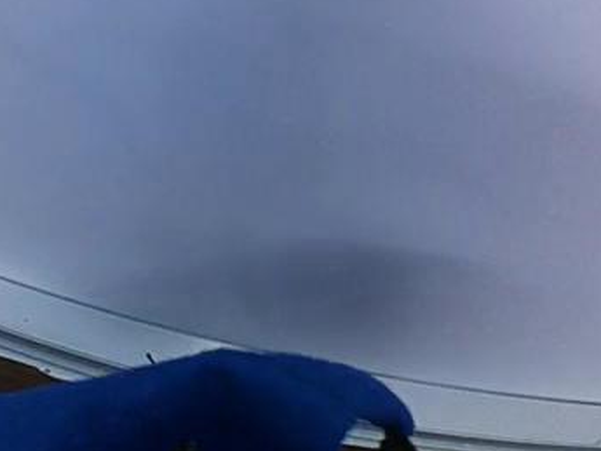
> camera-to-spot at (35, 317) minus camera-to-spot at (237, 40), in cm?
9.2 centimeters more distance.
> camera-to-spot at (370, 277) minus camera-to-spot at (464, 208), in cm?
2.9 centimeters more distance.
> Say how far the spot at (35, 317) is from the spot at (237, 40). Report lengths in cm.
I get 14.4 centimeters.
> So is the spot at (89, 39) further from the camera than 20 centimeters, would you say?
no
> Depth to the spot at (591, 112), please. Report lengths in cm.
Estimated at 11.2 centimeters.
> How far is the spot at (75, 18) from me, looking through this camera, in cm?
Close to 11.0 centimeters.
> Distance, the spot at (370, 277) to the spot at (75, 18), in cm?
approx 10.6 centimeters
